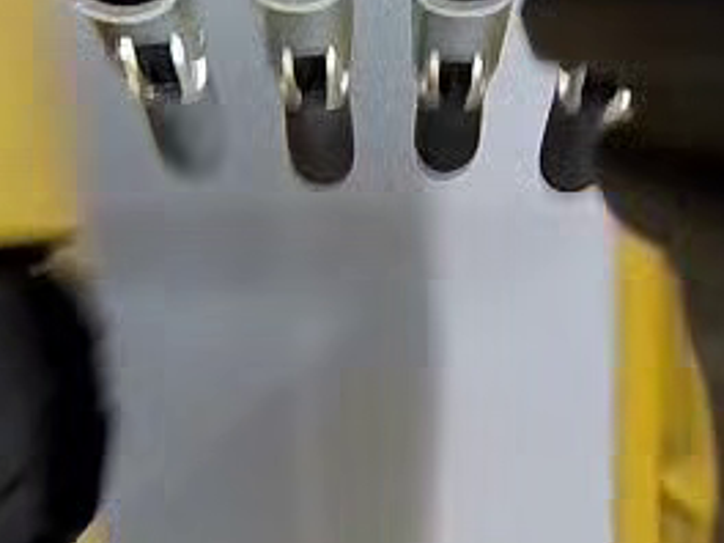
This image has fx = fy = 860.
Camera-to-point at (654, 28) range? Answer in centimetres. A rough figure will do. Tell me briefly. Answer: Somewhere near 6cm.
Kindly provide the distance between the point at (656, 6) and the point at (256, 399). Answer in centimetres. A rough figure will do. Tell me briefly. Answer: approx 74cm
Which has more distance from the camera: the point at (256, 399) or the point at (645, 212)? Tell me briefly. Answer: The point at (256, 399).
Estimate the true distance between the point at (711, 242) and the point at (618, 187). Answer in centimetres. A rough figure will do. Tell me briefly. Answer: About 1cm, straight-line.
Need depth of the point at (656, 6) from the camera. Answer in centimetres. A rough figure will do. Tell me briefly. Answer: Somewhere near 6cm.
How far away does the point at (711, 242) sit from the point where this was shot? Answer in centimetres. A rough figure will do. Tell me briefly. Answer: Estimated at 6cm.
From this vantage point, how far off is the point at (618, 187)? Answer in centimetres. A rough figure will do. Tell me briefly. Answer: Its depth is about 7cm.
